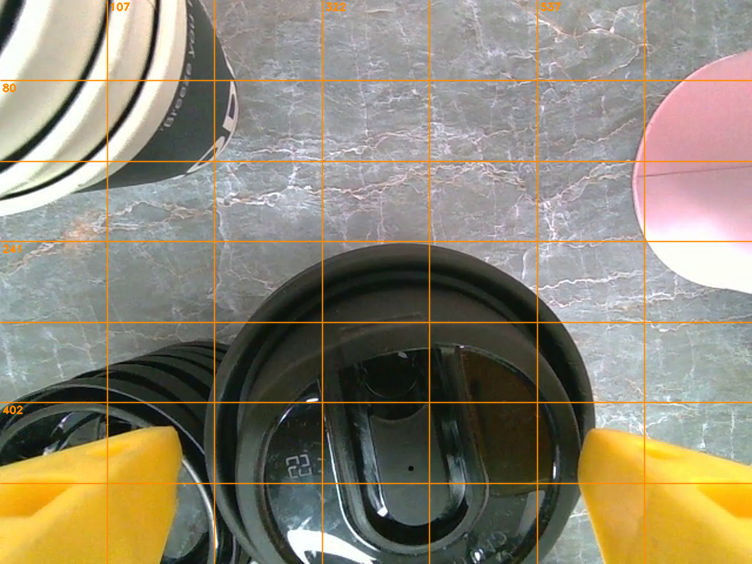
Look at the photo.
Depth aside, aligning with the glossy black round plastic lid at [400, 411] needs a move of 0.003 meters right and 0.010 meters up.
